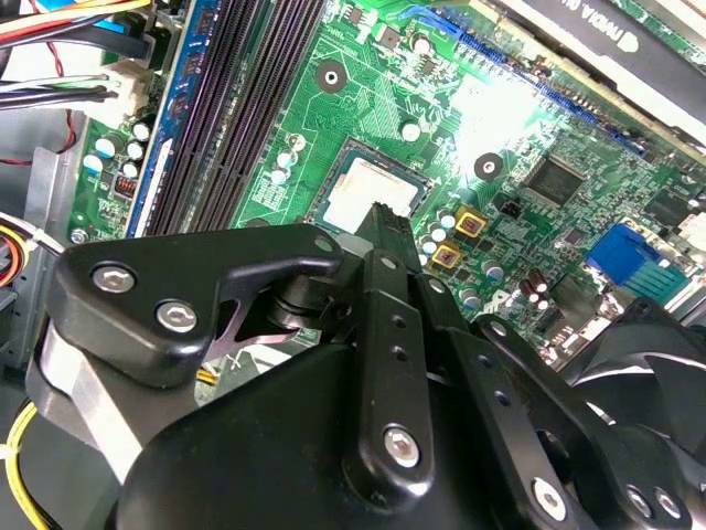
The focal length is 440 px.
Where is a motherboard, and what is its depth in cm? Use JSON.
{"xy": [547, 195], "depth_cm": 19.0}
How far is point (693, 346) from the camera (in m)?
0.140
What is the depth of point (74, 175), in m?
0.200
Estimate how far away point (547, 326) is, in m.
0.228
